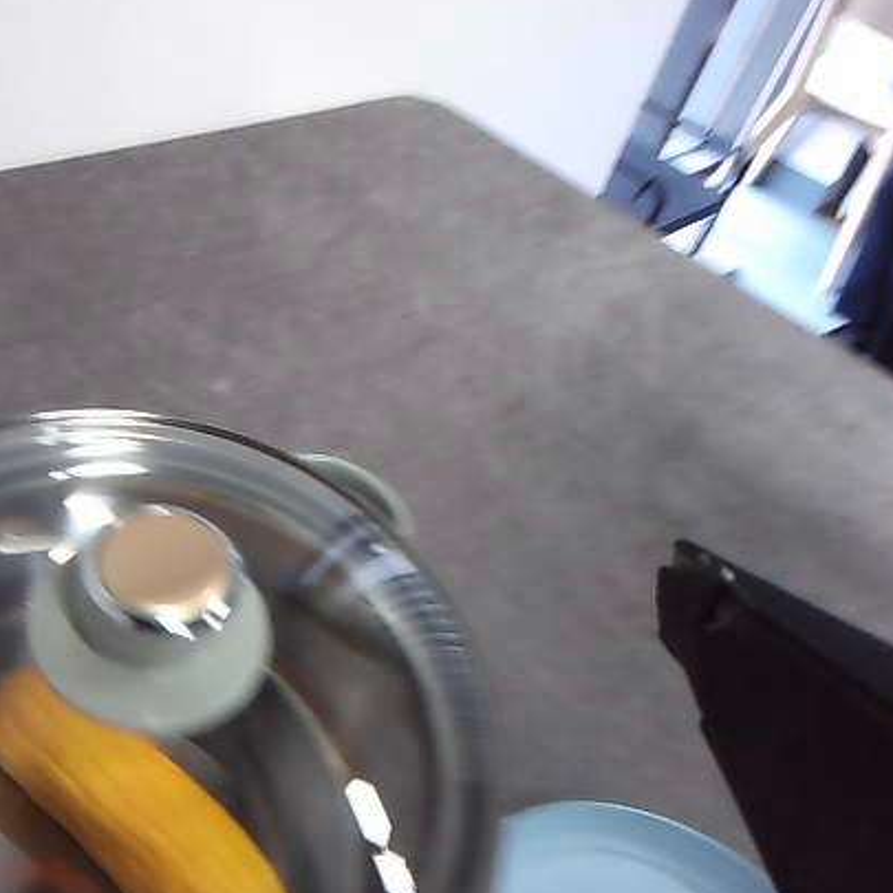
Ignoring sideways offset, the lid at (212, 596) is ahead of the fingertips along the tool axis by 13.1 centimeters.
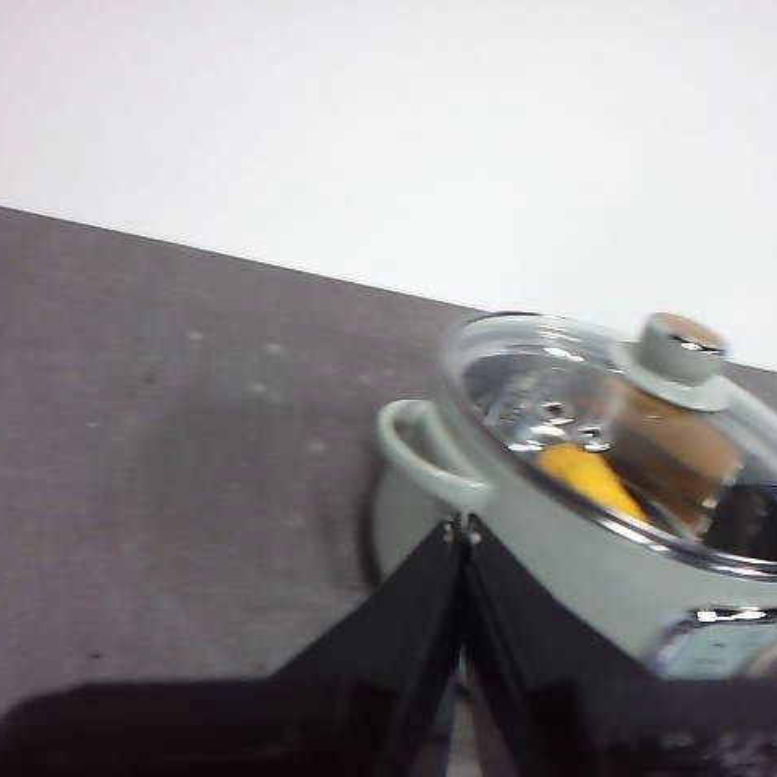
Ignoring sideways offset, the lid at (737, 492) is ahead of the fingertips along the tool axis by 30.3 centimeters.
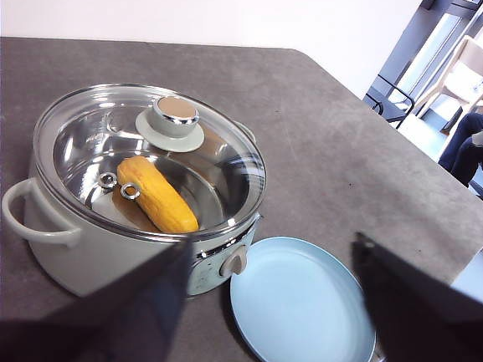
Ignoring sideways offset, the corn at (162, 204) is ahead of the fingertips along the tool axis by 27.1 centimeters.
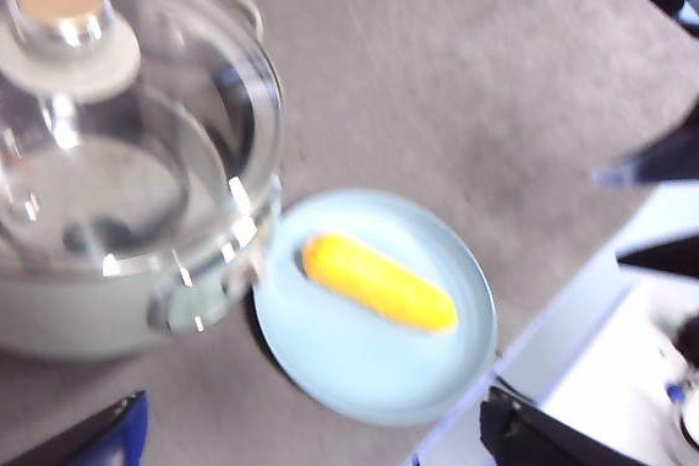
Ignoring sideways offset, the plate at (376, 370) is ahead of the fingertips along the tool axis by 26.3 centimeters.
